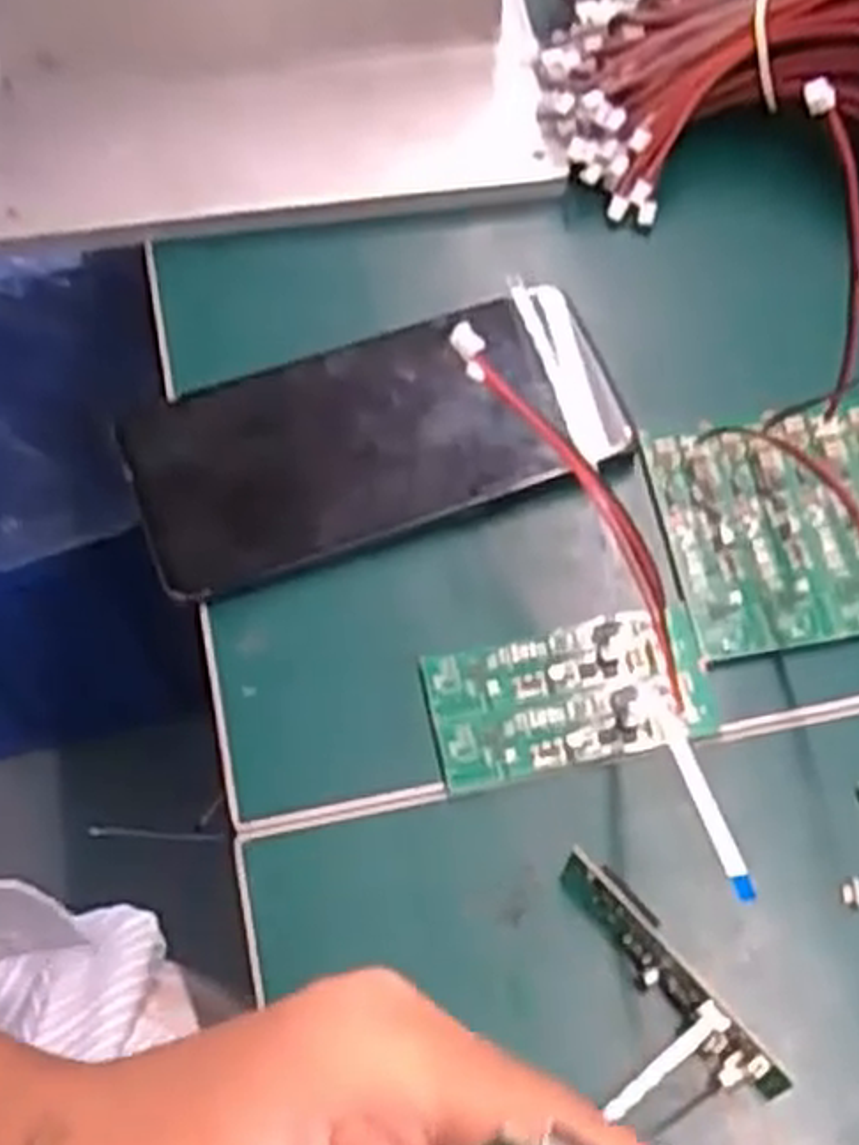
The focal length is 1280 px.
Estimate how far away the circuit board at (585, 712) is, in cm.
38.0
